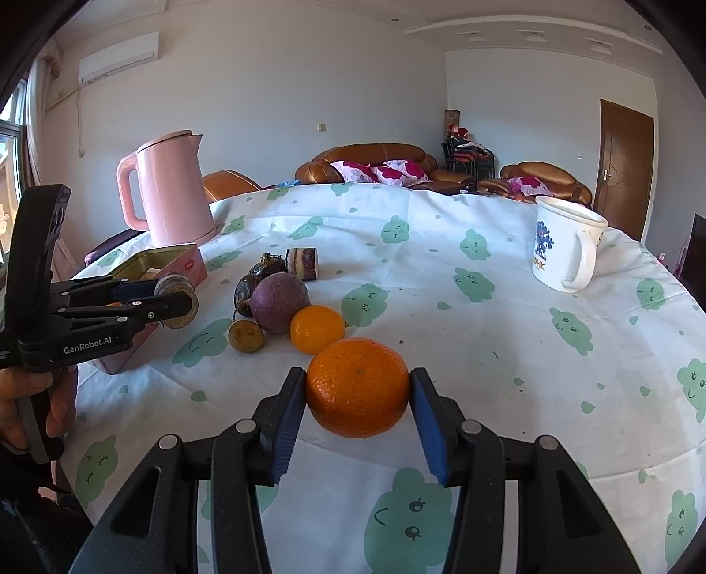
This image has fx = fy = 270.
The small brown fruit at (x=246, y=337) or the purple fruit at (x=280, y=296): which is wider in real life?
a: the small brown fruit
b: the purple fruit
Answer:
b
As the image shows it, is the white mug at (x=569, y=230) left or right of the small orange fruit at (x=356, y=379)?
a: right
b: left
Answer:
a
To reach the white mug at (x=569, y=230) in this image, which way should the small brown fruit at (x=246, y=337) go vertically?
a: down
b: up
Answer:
b
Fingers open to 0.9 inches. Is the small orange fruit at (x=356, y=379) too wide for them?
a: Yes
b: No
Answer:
a
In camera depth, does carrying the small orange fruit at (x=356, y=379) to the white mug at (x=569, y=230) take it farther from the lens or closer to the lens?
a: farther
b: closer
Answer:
a
